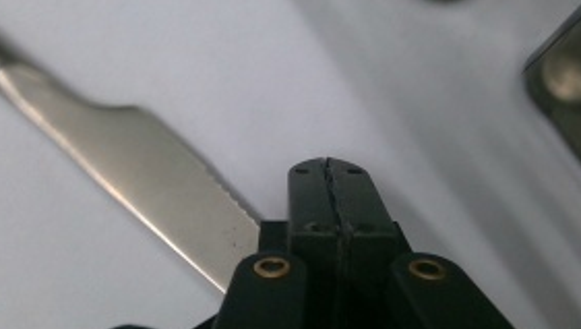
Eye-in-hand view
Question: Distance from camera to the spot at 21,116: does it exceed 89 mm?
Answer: yes

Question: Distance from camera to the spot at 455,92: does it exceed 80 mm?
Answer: yes

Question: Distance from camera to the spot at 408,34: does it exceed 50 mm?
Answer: yes

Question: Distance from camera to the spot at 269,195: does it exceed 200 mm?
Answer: no

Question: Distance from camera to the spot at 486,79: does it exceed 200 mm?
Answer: no

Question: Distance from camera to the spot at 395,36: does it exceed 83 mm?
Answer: yes

